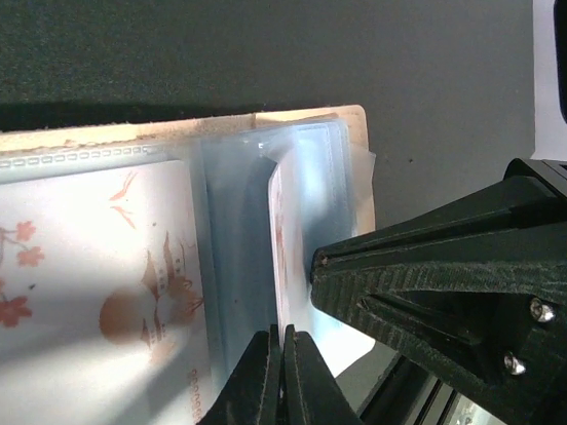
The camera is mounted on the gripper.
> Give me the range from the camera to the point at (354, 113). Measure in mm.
Roughly 162 mm from the viewpoint.
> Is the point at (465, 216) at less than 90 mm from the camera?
no
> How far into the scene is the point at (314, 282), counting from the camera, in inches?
Its depth is about 5.1 in.
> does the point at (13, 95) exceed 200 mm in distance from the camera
no
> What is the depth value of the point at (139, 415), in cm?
I'd estimate 8.9 cm.
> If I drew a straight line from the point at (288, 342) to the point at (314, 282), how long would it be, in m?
It comes to 0.046 m.
